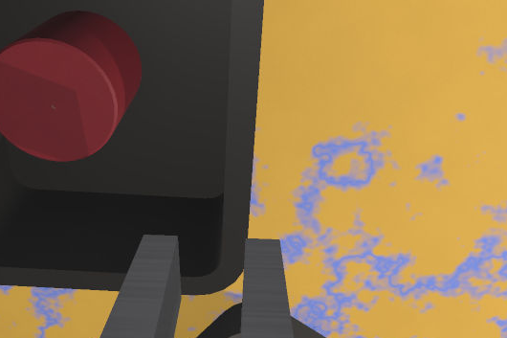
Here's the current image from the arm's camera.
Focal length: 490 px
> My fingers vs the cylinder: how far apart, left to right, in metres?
Left 0.044 m
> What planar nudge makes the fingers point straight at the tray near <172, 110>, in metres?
Left 0.021 m, then up 0.012 m
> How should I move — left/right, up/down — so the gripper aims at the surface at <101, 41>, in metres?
Left 0.036 m, then up 0.044 m
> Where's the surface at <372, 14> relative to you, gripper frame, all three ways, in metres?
Right 0.049 m, then up 0.046 m, then forward 0.073 m
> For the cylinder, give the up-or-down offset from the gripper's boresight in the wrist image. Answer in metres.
Up 0.036 m
